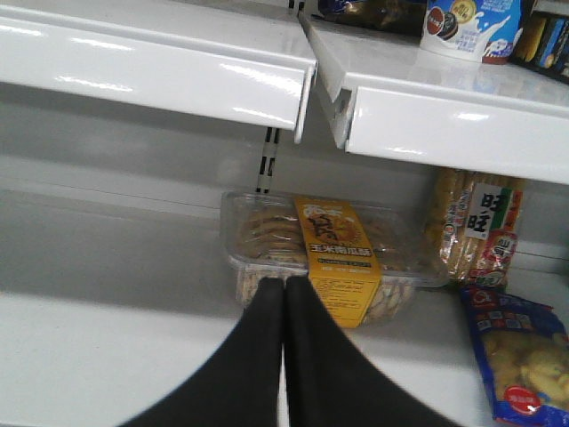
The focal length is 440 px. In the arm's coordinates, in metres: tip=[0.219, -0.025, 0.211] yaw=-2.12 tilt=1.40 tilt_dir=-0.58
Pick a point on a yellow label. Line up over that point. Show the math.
Yellow label: pixel (344, 271)
Where the gripper would land: below the picture
Gap right in the picture ≈ 0.094 m
Gap up in the picture ≈ 0.238 m
Picture right, in the arm's axes = (cos(yaw), sin(yaw)) = (cos(-2.12), sin(-2.12)) = (-0.522, -0.853)
Picture up, in the arm's axes = (-sin(yaw), cos(yaw)) = (0.853, -0.522)
Move = gap right × picture right + gap up × picture up = 0.094 × (-0.522, -0.853) + 0.238 × (0.853, -0.522) = (0.154, -0.204) m
New position = tip + move = (0.219, -0.025) + (0.154, -0.204) = (0.373, -0.229) m
Distance to move = √(0.154² + (-0.204)²) = 0.256 m
Lined up to begin with (within 0.02 m)? 0.256 ≥ 0.02, so no
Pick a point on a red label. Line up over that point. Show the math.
Red label: pixel (524, 402)
Where the gripper would land: below the picture
Gap right in the picture ≈ 0.260 m
Gap up in the picture ≈ 0.153 m
Picture right, in the arm's axes = (cos(yaw), sin(yaw)) = (cos(-2.12), sin(-2.12)) = (-0.522, -0.853)
Picture up, in the arm's axes = (-sin(yaw), cos(yaw)) = (0.853, -0.522)
Move = gap right × picture right + gap up × picture up = 0.260 × (-0.522, -0.853) + 0.153 × (0.853, -0.522) = (-0.005, -0.302) m
New position = tip + move = (0.219, -0.025) + (-0.005, -0.302) = (0.214, -0.327) m
Distance to move = √((-0.005)² + (-0.302)²) = 0.302 m
Lined up to begin with (within 0.02 m)? 0.302 ≥ 0.02, so no
